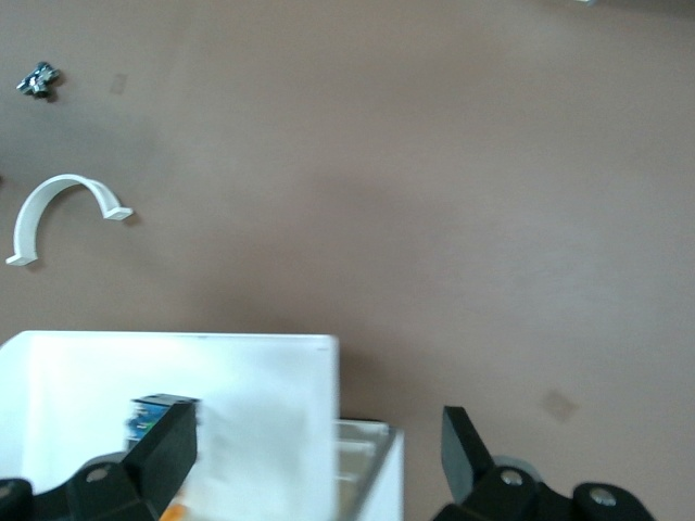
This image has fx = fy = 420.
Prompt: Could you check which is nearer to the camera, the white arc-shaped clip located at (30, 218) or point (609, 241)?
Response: point (609, 241)

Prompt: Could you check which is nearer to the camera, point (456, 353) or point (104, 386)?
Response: point (104, 386)

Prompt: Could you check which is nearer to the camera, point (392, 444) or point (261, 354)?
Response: point (261, 354)

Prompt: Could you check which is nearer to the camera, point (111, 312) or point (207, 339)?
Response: point (207, 339)

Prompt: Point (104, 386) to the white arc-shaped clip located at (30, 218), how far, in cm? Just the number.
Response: 42.3

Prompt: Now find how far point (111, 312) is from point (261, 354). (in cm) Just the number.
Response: 38.6

